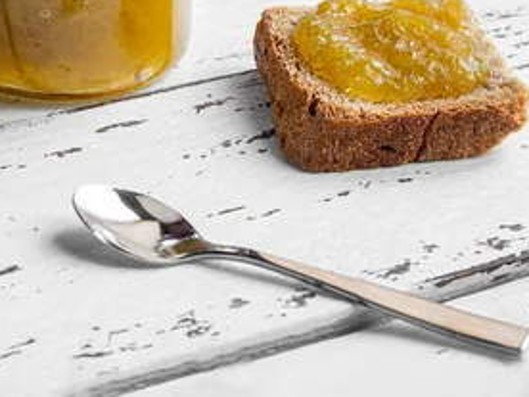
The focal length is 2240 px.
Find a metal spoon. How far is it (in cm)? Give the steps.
Pixel: (184, 244)
Endpoints: (73, 206), (526, 344)
Apparent span = √((526 − 73)² + (344 − 206)²) = 474 px
Physical span ≈ 13.4 cm
Depth = focal length × physical span / apparent span = 2240 × 13.4 / 474 = 63.3 cm
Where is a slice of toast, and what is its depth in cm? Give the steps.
Pixel: (376, 123)
Endpoints: (269, 94), (514, 131)
Apparent span = √((514 − 269)² + (131 − 94)²) = 248 px
Physical span ≈ 7.4 cm
Depth = focal length × physical span / apparent span = 2240 × 7.4 / 248 = 66.8 cm
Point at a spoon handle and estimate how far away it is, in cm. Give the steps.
Pixel: (391, 303)
Endpoints: (211, 250), (526, 346)
Apparent span = √((526 − 211)² + (346 − 250)²) = 329 px
Physical span ≈ 8.9 cm
Depth = focal length × physical span / apparent span = 2240 × 8.9 / 329 = 60.6 cm
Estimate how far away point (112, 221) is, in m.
0.639
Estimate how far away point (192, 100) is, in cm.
70.8
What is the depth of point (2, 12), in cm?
67.8
